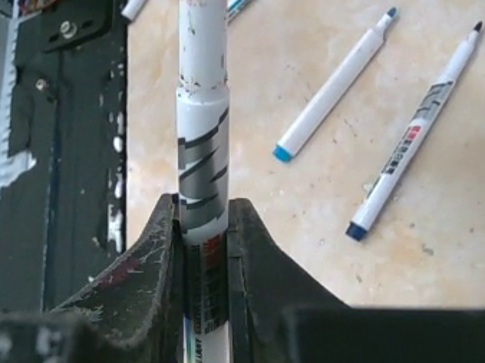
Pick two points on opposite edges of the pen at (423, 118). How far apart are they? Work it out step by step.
True size ≈ 13.4 cm
Opposite edges: (353, 238), (480, 24)
Apparent size = √((480 − 353)² + (238 − 24)²) = 249 px
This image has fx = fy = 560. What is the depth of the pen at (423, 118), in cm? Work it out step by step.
Depth = focal length × true size ÷ apparent size = 560 × 13.4 ÷ 249 = 30.1 cm
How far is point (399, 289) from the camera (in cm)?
28.0
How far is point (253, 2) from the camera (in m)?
0.389
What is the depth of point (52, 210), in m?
0.407
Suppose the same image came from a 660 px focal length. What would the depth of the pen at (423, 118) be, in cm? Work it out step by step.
Depth = focal length × true size ÷ apparent size = 660 × 13.4 ÷ 249 = 35.5 cm
